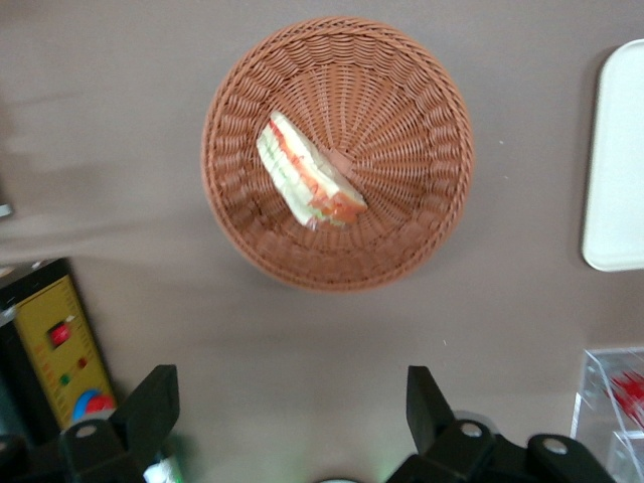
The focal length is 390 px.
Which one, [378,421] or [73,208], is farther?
[378,421]

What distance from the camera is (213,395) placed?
0.583 metres

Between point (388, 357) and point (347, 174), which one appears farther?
point (388, 357)

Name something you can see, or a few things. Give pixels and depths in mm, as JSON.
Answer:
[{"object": "cream tray", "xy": [620, 160], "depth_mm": 461}, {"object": "sandwich", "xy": [307, 173], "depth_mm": 372}, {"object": "yellow panel", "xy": [64, 353], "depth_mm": 489}, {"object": "round brown wicker basket", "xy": [403, 100], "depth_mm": 439}]

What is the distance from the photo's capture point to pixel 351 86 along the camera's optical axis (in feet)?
1.436

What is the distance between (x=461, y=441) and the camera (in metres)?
0.099

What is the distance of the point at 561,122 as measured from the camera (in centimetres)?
45.2

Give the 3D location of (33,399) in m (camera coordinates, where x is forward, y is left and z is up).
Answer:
(0.442, 0.331, -0.174)

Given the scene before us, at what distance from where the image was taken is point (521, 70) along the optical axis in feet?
1.434

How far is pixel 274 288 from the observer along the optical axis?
527 mm

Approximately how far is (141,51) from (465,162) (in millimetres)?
384

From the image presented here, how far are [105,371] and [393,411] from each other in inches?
16.88

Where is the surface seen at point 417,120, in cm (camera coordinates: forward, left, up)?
(44.4, -10.5, 14.4)

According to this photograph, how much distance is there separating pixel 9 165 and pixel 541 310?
28.14 inches

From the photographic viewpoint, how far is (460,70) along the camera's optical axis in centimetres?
43.9

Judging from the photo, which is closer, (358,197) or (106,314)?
(358,197)

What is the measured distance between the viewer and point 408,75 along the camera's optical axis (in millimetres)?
414

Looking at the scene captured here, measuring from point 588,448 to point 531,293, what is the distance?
28.1 centimetres
